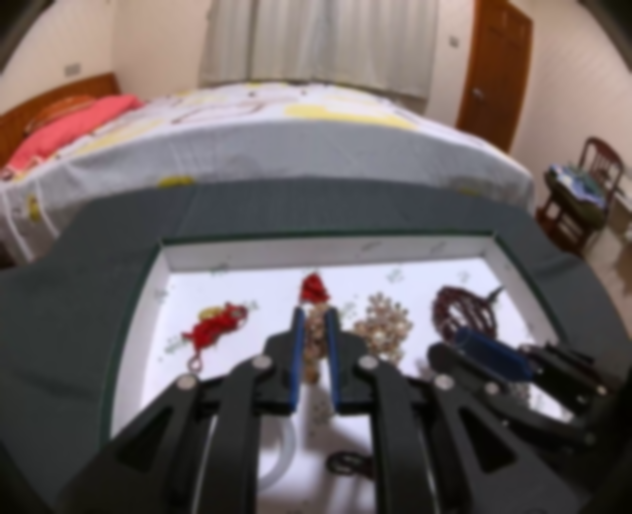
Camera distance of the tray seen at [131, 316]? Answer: Maybe 120 millimetres.
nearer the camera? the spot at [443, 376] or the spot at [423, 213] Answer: Should be the spot at [443, 376].
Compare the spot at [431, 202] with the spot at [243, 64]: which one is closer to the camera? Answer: It's the spot at [431, 202].
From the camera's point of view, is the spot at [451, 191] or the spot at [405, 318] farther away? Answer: I'd go with the spot at [451, 191].
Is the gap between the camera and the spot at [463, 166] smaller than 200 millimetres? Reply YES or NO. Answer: NO
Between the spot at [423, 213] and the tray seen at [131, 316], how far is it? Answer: Roughly 347 millimetres in a straight line.
